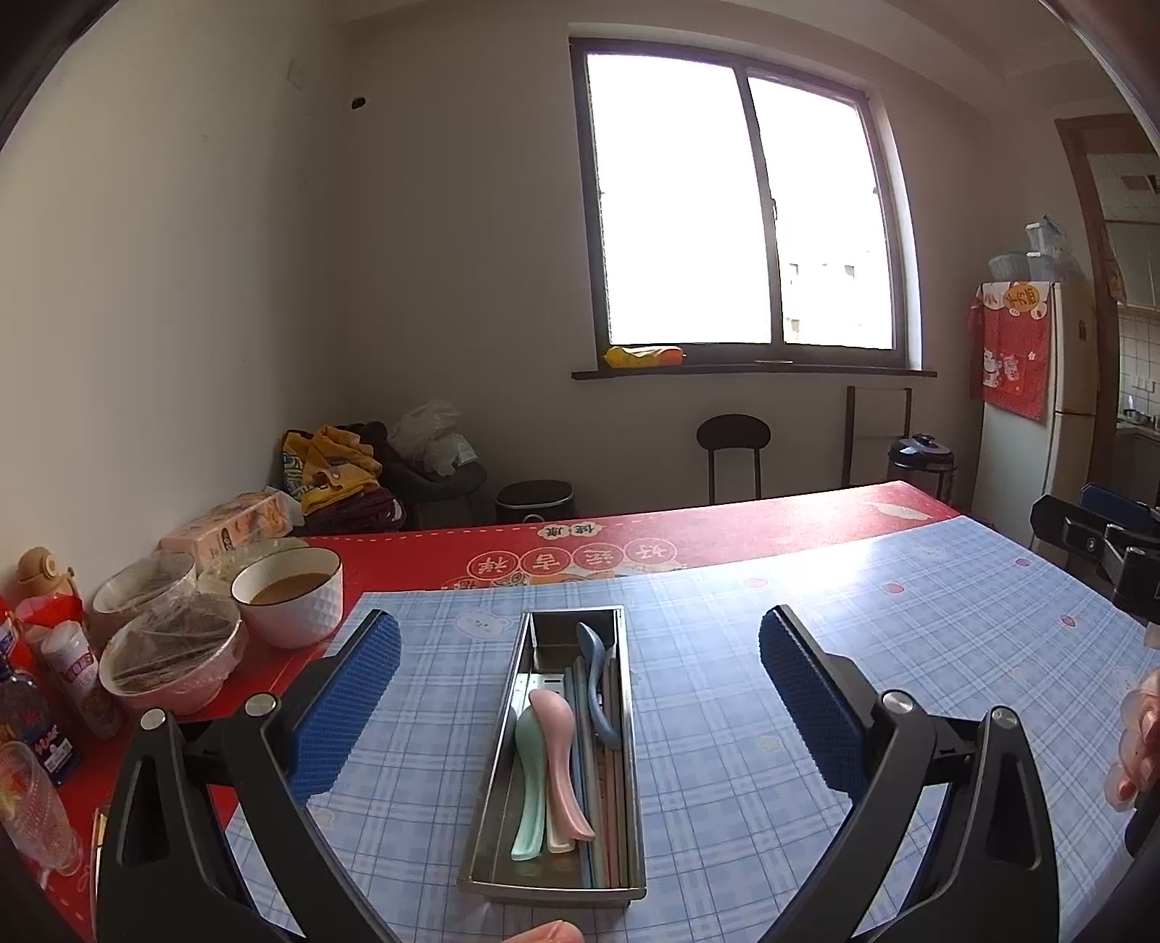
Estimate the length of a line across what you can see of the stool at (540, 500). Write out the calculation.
True span ≈ 22.3 cm
Opposite edges: (495, 504), (573, 498)
Apparent span = √((573 - 495)² + (504 - 498)²) = 78 px
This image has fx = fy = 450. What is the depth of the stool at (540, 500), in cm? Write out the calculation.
Distance from the camera = focal length · true span / apparent span = 450 · 22.3 / 78 = 128.7 cm
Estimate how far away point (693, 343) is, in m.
1.482
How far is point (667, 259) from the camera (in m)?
1.416
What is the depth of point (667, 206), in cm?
135.9
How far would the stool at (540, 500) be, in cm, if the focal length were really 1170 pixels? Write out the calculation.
Distance from the camera = focal length · true span / apparent span = 1170 · 22.3 / 78 = 334.5 cm
